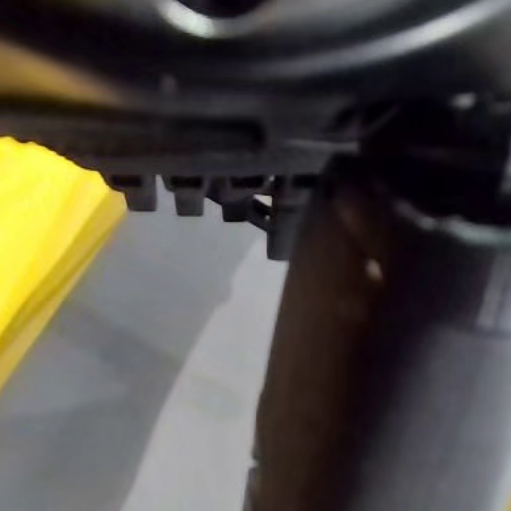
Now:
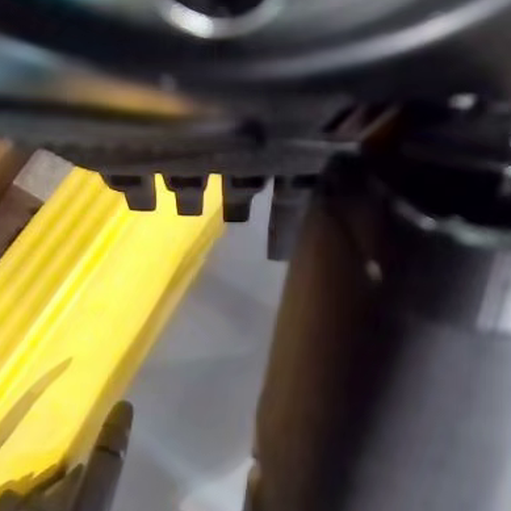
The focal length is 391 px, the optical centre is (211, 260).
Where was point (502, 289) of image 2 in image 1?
moved
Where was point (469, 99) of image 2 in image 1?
on the gripper
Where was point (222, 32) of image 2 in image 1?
moved
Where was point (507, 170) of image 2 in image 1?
on the gripper
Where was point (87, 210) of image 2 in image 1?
out of view
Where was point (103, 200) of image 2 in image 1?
out of view
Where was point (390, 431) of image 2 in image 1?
on the gripper
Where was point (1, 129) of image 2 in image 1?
on the gripper
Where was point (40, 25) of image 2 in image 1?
on the gripper
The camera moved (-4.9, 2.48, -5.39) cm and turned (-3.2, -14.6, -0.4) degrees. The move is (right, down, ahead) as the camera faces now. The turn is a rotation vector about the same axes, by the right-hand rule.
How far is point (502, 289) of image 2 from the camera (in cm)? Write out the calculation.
Same point in image 1: it moved, so can't triangulate
Depth by eye ~ 4.3 cm
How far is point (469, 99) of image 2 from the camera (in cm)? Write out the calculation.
Same point in image 1: it moves with the camera, so can't triangulate
Depth by eye ~ 4.8 cm
